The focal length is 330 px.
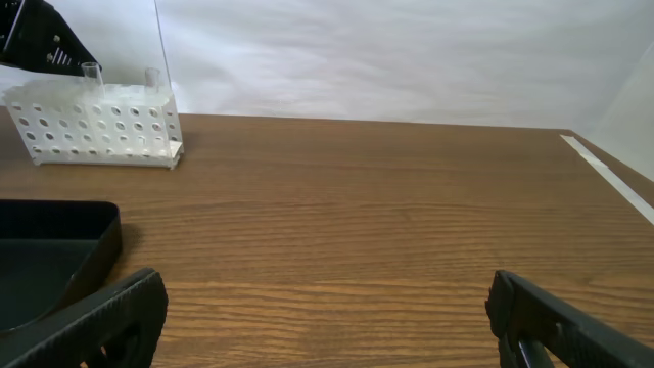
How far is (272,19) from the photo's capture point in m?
0.53

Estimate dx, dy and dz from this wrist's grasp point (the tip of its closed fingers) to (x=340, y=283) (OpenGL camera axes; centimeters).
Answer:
(1.2, -6.0, -21.0)

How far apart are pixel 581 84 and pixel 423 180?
0.42m

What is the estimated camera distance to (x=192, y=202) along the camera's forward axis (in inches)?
15.29

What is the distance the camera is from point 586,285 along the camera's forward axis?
32.9 centimetres

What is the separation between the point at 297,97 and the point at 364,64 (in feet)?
0.42

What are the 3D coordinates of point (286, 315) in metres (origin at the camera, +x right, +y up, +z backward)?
(-0.034, -0.106, -0.275)

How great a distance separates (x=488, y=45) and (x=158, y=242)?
587 mm

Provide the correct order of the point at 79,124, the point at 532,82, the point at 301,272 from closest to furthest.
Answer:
the point at 301,272
the point at 79,124
the point at 532,82

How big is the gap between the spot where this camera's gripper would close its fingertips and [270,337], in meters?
0.19

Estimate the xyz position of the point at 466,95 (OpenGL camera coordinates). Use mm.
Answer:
(260, 172, -620)

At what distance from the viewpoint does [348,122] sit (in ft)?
2.03

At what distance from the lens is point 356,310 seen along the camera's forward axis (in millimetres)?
285

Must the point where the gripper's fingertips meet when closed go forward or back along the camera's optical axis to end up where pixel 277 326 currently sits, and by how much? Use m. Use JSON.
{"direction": "forward", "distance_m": 0.168}

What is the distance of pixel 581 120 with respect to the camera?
66.6 centimetres

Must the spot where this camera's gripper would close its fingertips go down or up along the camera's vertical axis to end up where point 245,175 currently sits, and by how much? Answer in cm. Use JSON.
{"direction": "up", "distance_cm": 4.5}

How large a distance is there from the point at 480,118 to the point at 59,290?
68.0 cm

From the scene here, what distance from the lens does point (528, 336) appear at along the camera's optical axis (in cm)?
7.5

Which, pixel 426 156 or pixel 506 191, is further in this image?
pixel 426 156

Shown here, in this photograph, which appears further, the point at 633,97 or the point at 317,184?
the point at 633,97

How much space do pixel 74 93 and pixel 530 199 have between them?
0.60 m

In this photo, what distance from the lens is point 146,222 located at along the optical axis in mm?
354

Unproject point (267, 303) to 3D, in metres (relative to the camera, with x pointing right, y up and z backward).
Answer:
(-0.051, -0.098, -0.283)

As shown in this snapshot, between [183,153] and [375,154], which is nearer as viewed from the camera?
[183,153]

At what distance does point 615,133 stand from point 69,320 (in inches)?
33.49

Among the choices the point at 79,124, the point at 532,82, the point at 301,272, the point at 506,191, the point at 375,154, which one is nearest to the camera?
the point at 301,272

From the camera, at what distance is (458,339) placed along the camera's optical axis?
26.9 cm
